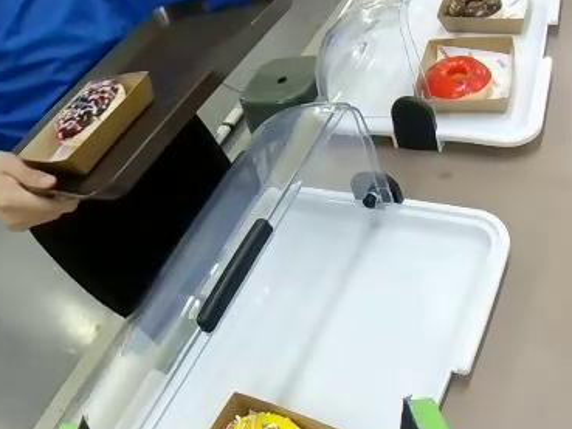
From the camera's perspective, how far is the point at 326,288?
59.3cm

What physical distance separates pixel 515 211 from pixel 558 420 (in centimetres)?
24.0

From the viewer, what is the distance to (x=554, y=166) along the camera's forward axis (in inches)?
23.79

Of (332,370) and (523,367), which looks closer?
(523,367)

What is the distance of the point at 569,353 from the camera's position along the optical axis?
459mm

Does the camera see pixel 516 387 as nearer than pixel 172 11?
Yes

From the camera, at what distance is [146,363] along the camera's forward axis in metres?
0.366

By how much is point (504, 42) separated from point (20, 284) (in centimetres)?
223.3

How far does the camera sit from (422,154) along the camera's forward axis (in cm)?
68.8

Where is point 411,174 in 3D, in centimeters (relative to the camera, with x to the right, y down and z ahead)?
(15.3, -5.0, 67.1)

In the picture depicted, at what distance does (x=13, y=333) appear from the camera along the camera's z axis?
6.905ft

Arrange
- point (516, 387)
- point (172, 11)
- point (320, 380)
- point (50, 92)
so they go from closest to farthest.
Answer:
point (516, 387)
point (320, 380)
point (50, 92)
point (172, 11)

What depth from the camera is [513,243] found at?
0.558m

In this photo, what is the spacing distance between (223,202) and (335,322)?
18.8 centimetres

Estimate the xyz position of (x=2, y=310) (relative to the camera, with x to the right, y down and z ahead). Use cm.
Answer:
(-124.6, 41.5, 222.5)

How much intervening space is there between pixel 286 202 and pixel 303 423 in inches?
8.02

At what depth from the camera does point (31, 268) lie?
7.719 ft

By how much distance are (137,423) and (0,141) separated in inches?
20.32

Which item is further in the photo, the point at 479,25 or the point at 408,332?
the point at 479,25

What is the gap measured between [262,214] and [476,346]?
227 mm

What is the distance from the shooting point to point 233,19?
67.5 cm

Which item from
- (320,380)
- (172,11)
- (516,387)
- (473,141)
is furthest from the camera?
(172,11)

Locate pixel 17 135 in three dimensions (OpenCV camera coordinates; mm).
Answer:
(-361, -113, 697)
